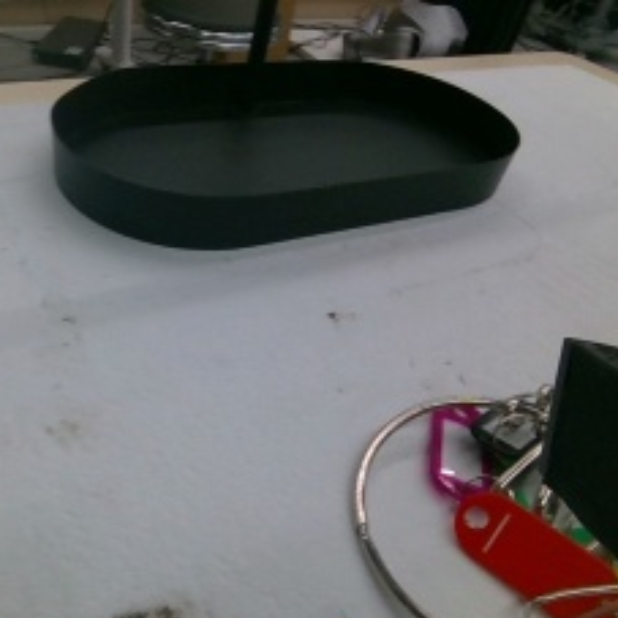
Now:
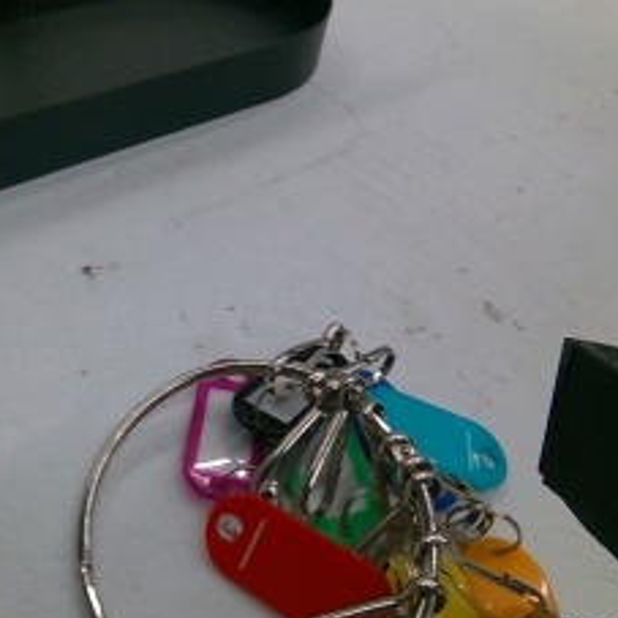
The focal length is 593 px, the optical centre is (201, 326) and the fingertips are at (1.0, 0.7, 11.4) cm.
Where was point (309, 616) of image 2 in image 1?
[543, 592]
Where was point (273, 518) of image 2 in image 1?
[517, 514]
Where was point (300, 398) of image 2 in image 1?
[530, 432]
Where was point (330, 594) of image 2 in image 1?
[563, 578]
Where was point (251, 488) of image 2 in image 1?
[494, 491]
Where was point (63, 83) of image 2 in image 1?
[297, 173]
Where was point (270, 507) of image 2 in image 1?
[514, 505]
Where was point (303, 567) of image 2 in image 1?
[540, 555]
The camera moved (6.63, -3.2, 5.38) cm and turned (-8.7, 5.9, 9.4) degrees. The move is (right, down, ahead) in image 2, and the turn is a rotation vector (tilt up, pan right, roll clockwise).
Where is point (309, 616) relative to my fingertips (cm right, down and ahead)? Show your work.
Same point in image 1: (543, 592)
Lens distortion: small
With the camera's turn undone = (543, 592) rotated by (8.7, -5.9, -9.4) degrees = (480, 432)
Disparity in y = 432 - 616 = -184 px
Pixels from centre = 432 - 326 = 106 px
Depth = (focal length * move down - pixels from centre * move ahead) / disparity = (593 * (-3.2) - 106 * 5.38) / (-184) = (-1897.6 - 570.28) / (-184) = -2467.88 / (-184) = 13.4 cm
Right of the camera = (x - centre x) * depth / focal length = (309 - 201) * 13.4 / 593 = 2.4 cm
Down from the camera = (y - centre y) * depth / focal length = (616 - 326) * 13.4 / 593 = 6.6 cm
From the fingertips = (right, down, depth) - fingertips = (2.4, 6.6, 13.4) - (1.0, 0.7, 11.4) = (1.4, 5.9, 2.0) cm
Would the fingertips close on that exact spot? no
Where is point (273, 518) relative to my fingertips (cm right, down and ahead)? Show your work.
Same point in image 1: (517, 514)
Lens distortion: small
With the camera's turn undone = (517, 514) rotated by (8.7, -5.9, -9.4) degrees = (452, 368)
Disparity in x = 452 - 273 = 179 px
Pixels from centre = 452 - 201 = 251 px
Depth = (focal length * move right - pixels from centre * move ahead) / disparity = (593 * 6.63 - 251 * 5.38) / 179 = (3931.59 - 1350.38) / 179 = 2581.21 / 179 = 14.4 cm
Right of the camera = (x - centre x) * depth / focal length = (273 - 201) * 14.4 / 593 = 1.7 cm
Down from the camera = (y - centre y) * depth / focal length = (518 - 326) * 14.4 / 593 = 4.7 cm
From the fingertips = (right, down, depth) - fingertips = (1.7, 4.7, 14.4) - (1.0, 0.7, 11.4) = (0.7, 4.0, 3.0) cm
Would the fingertips close on that exact spot? no
